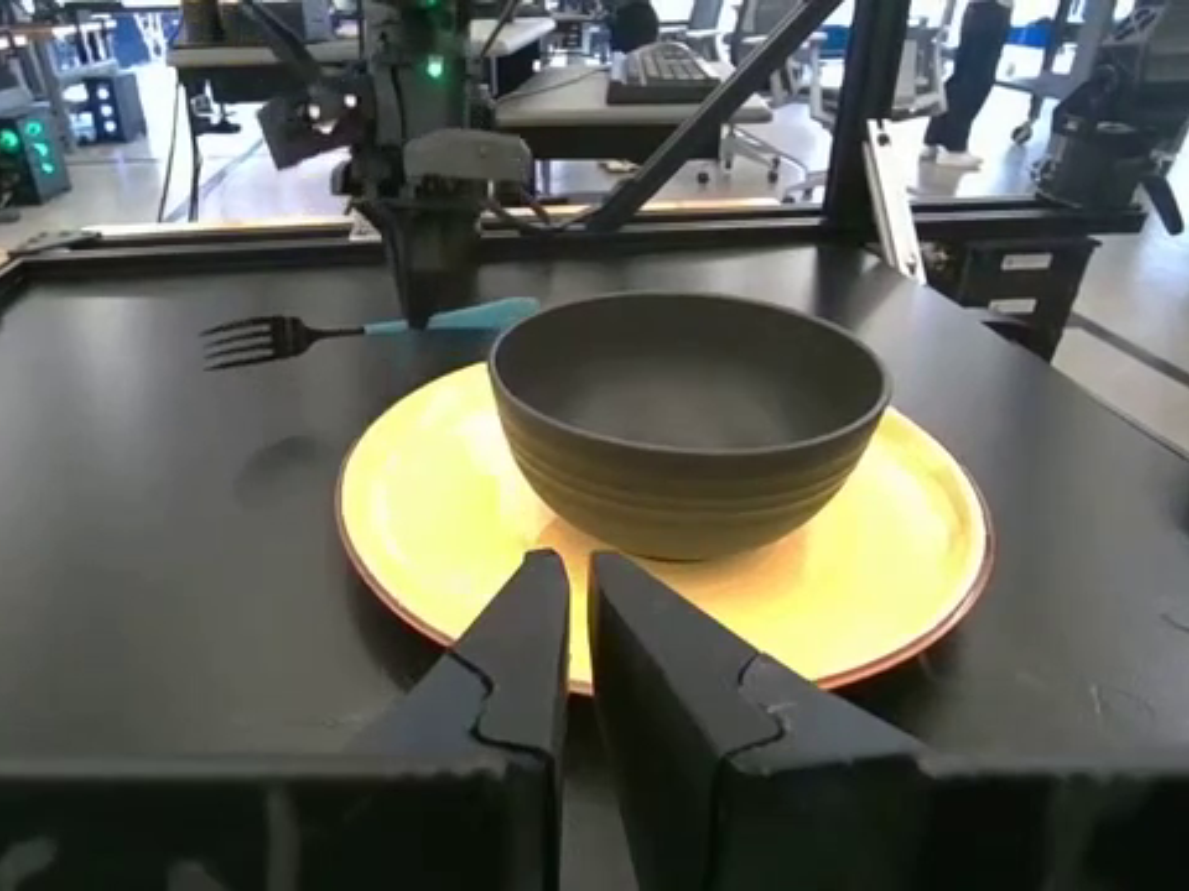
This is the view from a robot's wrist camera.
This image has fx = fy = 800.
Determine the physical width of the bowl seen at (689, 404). 13.2 cm
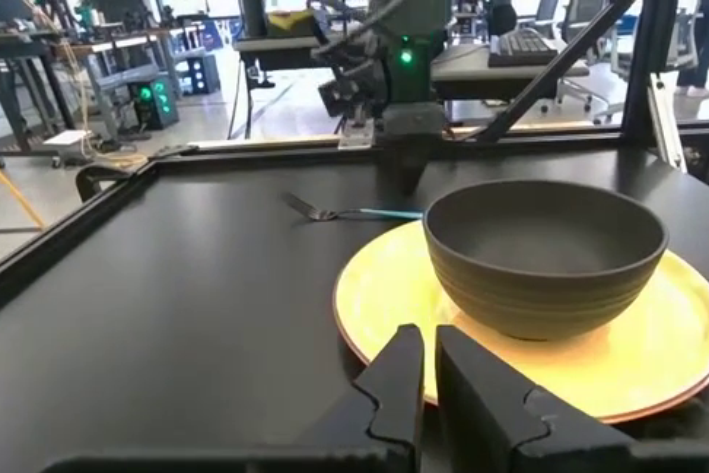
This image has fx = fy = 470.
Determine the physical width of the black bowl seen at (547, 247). 13.0 cm
